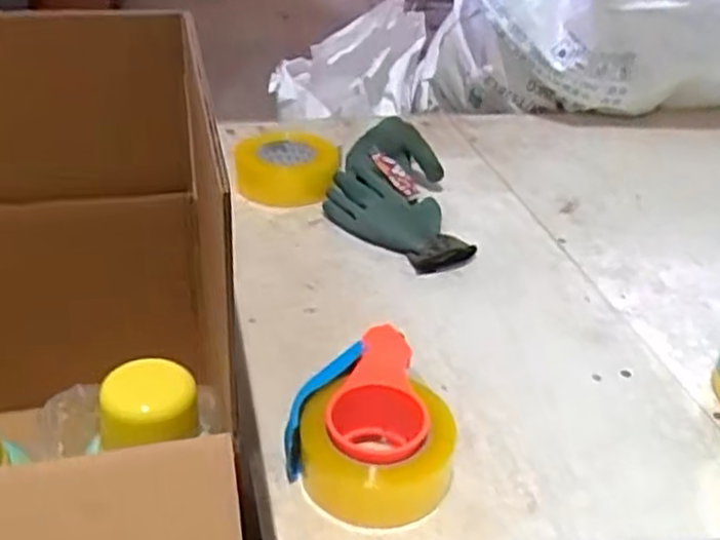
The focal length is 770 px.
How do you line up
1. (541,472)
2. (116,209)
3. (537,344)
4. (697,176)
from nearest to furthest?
(541,472) < (537,344) < (116,209) < (697,176)

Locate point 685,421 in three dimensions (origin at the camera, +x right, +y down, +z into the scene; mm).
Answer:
(292, 136, 687)

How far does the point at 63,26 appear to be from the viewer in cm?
75.4

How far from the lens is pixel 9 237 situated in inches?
35.07

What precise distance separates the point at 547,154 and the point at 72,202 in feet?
2.21

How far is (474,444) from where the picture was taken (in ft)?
2.11

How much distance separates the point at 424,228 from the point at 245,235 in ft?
0.71

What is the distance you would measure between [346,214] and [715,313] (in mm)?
435

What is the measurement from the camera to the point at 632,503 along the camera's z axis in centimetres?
59.9

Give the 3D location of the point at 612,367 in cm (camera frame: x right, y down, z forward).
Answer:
(24.5, 9.4, 74.1)

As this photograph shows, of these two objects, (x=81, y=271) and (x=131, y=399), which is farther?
(x=81, y=271)

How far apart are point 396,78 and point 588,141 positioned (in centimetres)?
35.3

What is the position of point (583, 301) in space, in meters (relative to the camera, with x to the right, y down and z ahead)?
(0.243, 0.034, 0.832)

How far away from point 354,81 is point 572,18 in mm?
372

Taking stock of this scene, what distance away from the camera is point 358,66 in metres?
1.32

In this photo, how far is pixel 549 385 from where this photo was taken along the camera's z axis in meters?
0.71

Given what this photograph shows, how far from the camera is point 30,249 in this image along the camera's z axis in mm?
905

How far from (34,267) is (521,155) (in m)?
0.69

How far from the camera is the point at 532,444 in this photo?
2.119ft

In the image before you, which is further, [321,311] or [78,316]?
[78,316]

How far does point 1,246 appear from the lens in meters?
0.90

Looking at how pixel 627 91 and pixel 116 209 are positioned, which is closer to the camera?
pixel 116 209

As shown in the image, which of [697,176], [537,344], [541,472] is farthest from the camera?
[697,176]
